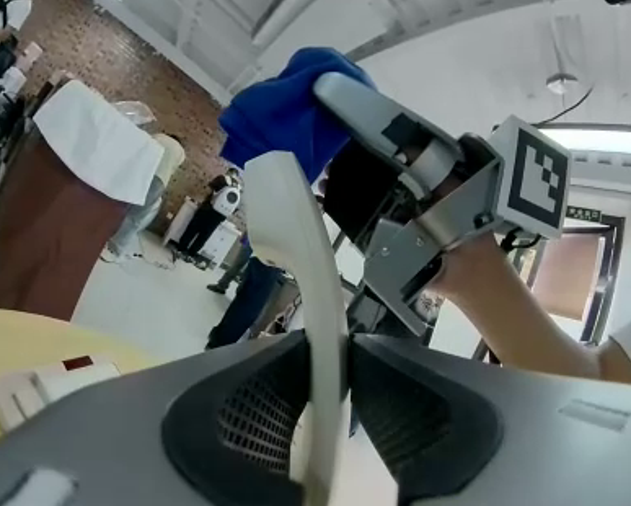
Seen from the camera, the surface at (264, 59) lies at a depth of 7.0 feet.
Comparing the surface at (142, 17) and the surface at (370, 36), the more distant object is the surface at (142, 17).
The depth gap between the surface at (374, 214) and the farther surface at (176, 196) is 11.1 feet.
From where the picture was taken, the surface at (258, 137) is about 0.5 feet away.
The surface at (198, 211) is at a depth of 11.0 feet.
